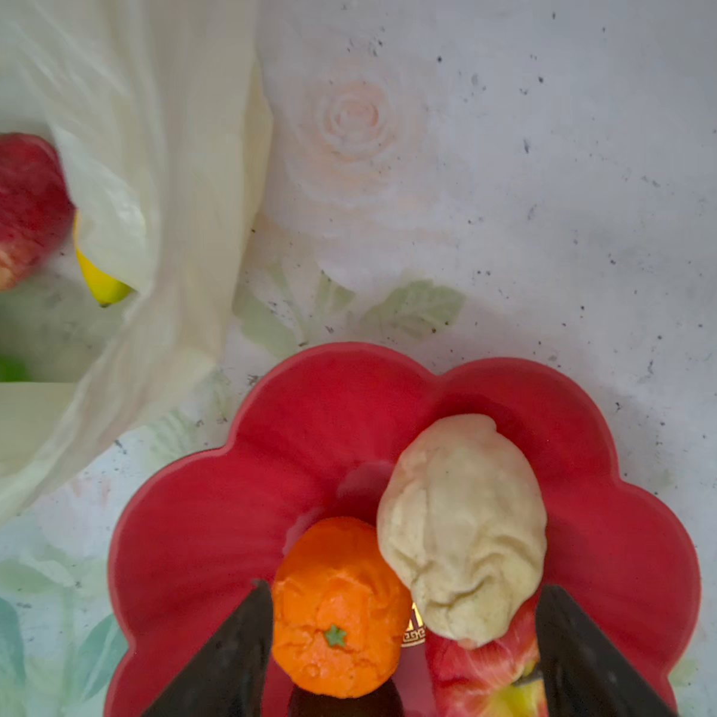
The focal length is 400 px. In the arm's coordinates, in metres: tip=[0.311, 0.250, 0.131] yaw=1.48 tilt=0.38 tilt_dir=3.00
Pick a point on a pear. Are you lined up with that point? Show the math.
Pear: at (463, 527)
Where the gripper would land: (397, 499)
Gap right in the image: about 0.023 m
Gap up in the image: about -0.003 m
Image right, in the arm's axes = (cos(yaw), sin(yaw)) = (cos(1.48), sin(1.48)) = (0.091, 0.996)
Image up, in the arm's axes = (-sin(yaw), cos(yaw)) = (-0.996, 0.091)
Move = gap right * image right + gap up * image up = 0.023 * (0.091, 0.996) + (-0.003) * (-0.996, 0.091) = (0.005, 0.023) m
Goal = tip + move = (0.311, 0.250) + (0.005, 0.023) = (0.316, 0.273) m
Distance to move = sqrt(0.005^2 + 0.023^2) = 0.024 m
Lined up (within 0.02 m)? 0.024 >= 0.02, so no
